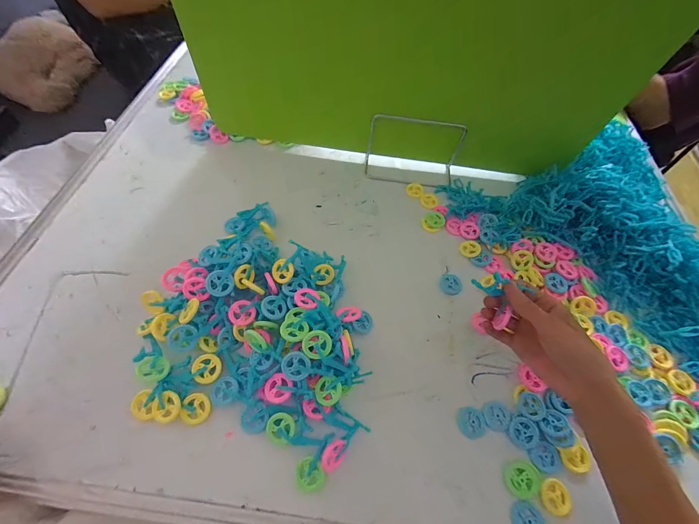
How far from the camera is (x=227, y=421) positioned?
12.11 inches

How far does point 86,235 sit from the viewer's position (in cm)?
40.5

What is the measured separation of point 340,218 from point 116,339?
32.2 cm

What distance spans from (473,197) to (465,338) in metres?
0.224

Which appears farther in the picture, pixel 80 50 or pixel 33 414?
pixel 80 50

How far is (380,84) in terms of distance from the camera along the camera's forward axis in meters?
0.779

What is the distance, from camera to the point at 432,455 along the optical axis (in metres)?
0.345

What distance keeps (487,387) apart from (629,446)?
6.04 inches

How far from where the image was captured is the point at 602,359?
26.0 centimetres

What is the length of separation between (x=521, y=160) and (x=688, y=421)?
0.437m

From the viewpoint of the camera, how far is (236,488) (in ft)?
0.930

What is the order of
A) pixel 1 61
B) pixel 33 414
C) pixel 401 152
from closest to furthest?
pixel 33 414
pixel 401 152
pixel 1 61

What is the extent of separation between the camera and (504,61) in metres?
0.546

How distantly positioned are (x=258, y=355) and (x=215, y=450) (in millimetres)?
97

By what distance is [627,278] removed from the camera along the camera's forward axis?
0.409m

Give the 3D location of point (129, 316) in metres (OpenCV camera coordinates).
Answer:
(-0.269, 0.067, 0.360)

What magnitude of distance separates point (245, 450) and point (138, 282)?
248 mm

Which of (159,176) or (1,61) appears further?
(1,61)

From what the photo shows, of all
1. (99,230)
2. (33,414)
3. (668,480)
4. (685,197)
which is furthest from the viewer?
(685,197)

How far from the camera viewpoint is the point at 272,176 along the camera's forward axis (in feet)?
1.591

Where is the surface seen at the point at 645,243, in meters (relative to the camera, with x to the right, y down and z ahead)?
(0.408, -0.026, 0.406)

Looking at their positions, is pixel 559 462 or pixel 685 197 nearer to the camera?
pixel 559 462

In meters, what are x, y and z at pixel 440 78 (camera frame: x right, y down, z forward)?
(0.207, -0.420, 0.674)
